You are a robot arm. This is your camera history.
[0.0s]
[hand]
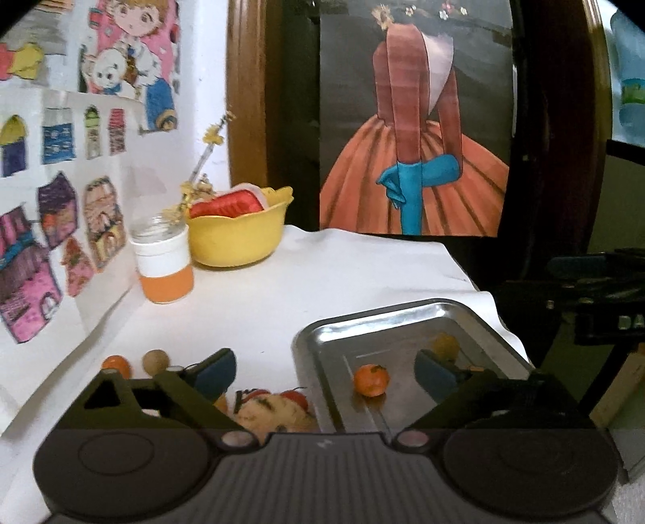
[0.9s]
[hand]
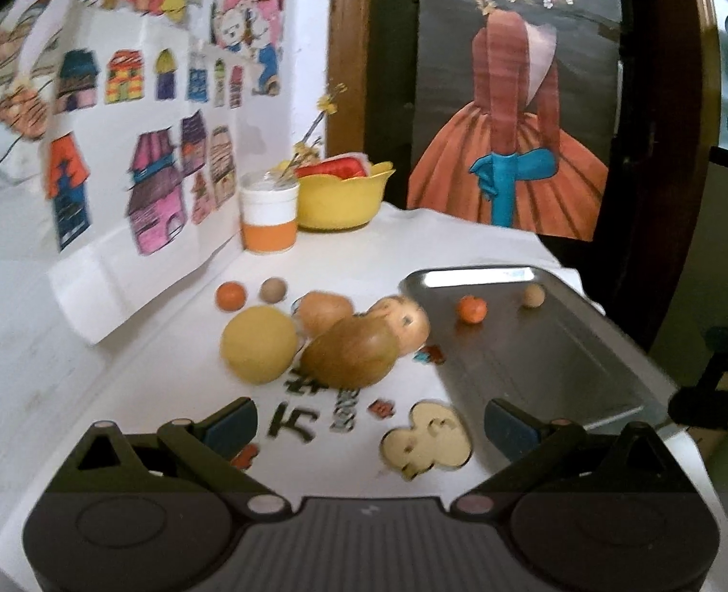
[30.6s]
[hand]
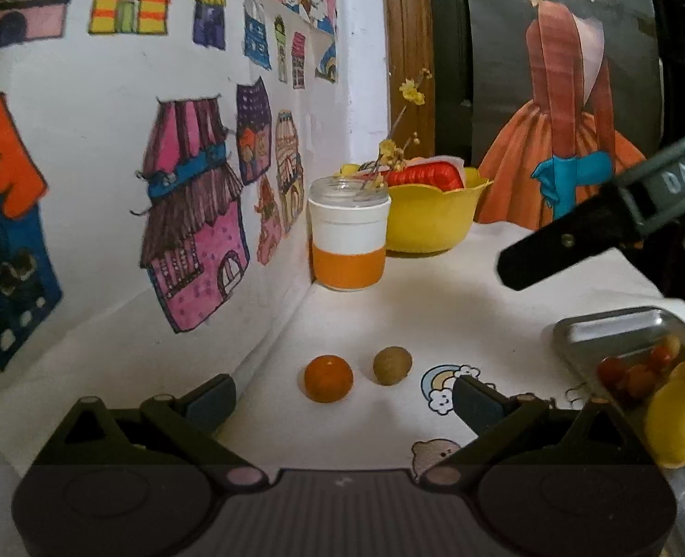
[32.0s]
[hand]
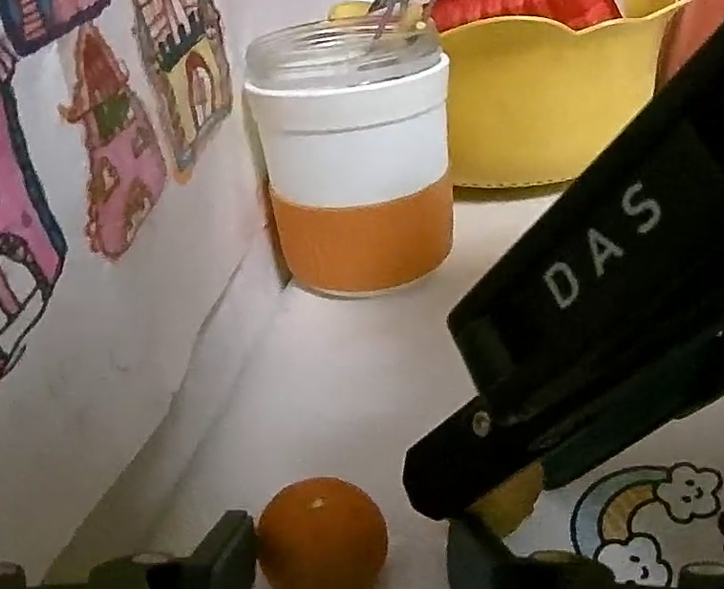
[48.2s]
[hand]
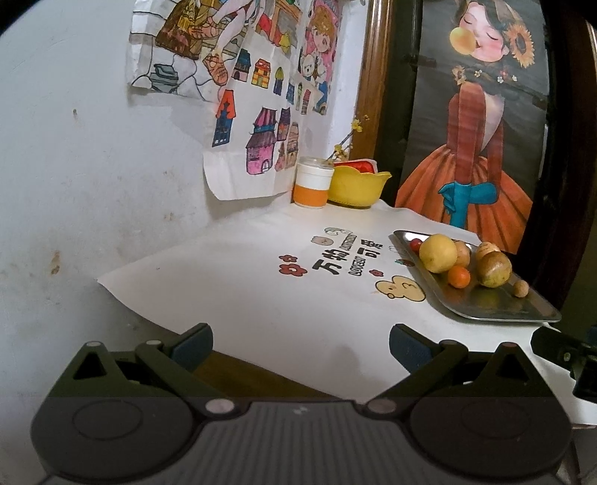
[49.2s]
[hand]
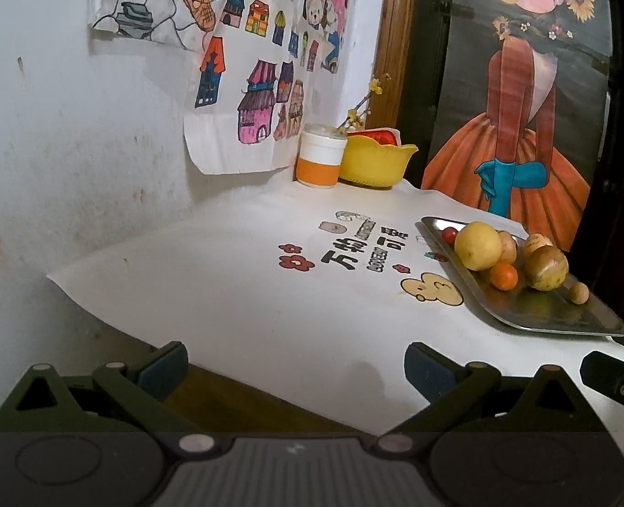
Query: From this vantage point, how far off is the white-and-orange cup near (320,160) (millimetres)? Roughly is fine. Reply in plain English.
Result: 577 mm from the camera.
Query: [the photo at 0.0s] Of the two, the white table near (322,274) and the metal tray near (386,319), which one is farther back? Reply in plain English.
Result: That would be the white table.
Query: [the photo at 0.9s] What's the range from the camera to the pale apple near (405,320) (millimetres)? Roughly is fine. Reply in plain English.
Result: The pale apple near (405,320) sits about 281 mm away.
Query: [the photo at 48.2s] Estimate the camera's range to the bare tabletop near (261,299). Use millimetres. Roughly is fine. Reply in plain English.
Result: Roughly 238 mm from the viewpoint.
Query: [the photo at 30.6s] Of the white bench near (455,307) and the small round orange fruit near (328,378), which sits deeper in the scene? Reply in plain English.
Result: The white bench sits farther back.
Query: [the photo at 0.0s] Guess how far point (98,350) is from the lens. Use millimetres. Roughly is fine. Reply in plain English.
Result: The depth is 264 mm.
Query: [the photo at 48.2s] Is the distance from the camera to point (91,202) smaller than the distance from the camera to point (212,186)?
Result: Yes.
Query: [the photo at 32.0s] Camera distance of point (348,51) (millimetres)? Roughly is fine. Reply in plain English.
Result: 278 mm, roughly.
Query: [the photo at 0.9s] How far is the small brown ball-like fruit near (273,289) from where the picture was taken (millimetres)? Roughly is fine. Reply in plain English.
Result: Roughly 358 mm.
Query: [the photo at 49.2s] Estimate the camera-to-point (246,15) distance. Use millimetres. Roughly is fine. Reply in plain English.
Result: The camera is 313 mm from point (246,15).
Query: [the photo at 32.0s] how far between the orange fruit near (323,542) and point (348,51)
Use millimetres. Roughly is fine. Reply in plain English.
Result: It's about 198 mm.
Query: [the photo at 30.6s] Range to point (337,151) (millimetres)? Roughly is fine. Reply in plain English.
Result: Roughly 468 mm from the viewpoint.
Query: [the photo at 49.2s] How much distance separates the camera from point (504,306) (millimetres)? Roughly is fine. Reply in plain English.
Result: The depth is 285 mm.
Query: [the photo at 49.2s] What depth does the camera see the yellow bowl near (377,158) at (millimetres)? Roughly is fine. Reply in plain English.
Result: It's 624 mm away.
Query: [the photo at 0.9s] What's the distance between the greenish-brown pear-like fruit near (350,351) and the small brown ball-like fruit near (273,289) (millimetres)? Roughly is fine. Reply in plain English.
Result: Just about 155 mm.
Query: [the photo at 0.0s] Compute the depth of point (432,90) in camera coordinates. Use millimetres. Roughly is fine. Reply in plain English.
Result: I'd say 664 mm.
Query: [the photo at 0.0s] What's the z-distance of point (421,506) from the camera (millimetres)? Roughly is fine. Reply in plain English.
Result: That's 38 mm.
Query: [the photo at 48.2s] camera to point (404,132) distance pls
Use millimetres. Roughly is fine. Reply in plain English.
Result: Depth: 912 mm.
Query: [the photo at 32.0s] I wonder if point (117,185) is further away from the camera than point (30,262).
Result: Yes.
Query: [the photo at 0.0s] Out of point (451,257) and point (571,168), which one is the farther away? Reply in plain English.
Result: Point (571,168) is further away.
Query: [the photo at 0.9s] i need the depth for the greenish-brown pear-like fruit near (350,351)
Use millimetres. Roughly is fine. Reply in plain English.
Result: It's about 235 mm away.
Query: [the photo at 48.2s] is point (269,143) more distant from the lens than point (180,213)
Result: Yes.
